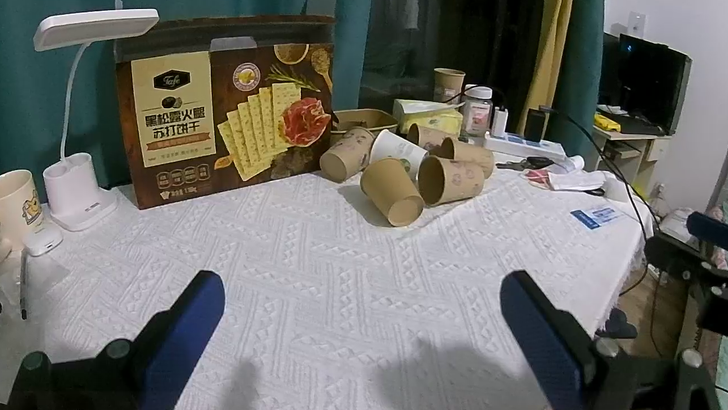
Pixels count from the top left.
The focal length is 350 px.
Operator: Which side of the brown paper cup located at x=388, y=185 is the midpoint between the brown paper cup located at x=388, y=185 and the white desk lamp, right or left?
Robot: left
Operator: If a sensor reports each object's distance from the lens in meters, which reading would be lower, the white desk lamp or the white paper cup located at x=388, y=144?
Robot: the white desk lamp
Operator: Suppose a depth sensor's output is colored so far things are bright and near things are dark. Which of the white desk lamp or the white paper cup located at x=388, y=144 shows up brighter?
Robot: the white paper cup
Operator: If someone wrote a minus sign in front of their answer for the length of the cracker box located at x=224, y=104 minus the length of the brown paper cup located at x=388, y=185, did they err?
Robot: yes
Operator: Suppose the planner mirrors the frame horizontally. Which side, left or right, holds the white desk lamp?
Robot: right
